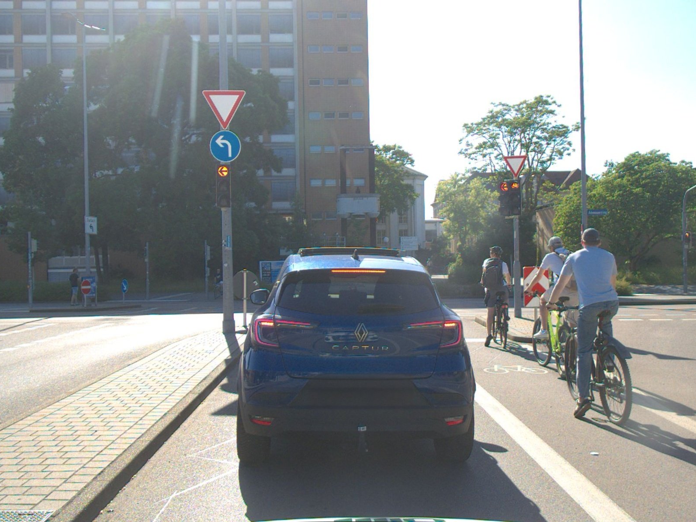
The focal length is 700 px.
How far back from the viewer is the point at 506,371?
9.68 metres

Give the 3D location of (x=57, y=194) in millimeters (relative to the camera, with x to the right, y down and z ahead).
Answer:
(-22524, -4884, 54524)

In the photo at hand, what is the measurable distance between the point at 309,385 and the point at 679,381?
6.17 meters

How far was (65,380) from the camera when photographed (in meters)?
9.14

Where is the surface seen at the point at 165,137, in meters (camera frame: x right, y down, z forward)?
(-13.03, -8.42, 50.31)

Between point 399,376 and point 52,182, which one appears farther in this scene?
point 52,182

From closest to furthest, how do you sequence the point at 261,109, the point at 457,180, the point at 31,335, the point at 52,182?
the point at 31,335
the point at 52,182
the point at 261,109
the point at 457,180

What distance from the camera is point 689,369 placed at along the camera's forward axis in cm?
988

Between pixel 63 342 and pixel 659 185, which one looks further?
pixel 659 185

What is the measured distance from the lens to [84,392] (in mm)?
7543

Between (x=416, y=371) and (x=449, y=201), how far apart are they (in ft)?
237

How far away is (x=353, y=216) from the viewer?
67158 mm

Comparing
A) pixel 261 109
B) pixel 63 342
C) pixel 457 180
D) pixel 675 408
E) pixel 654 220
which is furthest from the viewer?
pixel 457 180

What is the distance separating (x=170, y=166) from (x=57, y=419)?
45416 mm

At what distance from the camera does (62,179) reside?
49.3 metres

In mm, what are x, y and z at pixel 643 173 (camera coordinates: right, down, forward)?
(18409, -5193, 43622)

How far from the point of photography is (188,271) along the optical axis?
186 ft

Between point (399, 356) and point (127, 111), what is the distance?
4820 centimetres

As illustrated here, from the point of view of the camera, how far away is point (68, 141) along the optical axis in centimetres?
5308

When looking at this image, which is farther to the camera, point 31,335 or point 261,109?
point 261,109

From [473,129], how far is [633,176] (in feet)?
88.8

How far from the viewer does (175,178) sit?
5349 centimetres

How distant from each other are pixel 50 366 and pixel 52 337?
567 centimetres
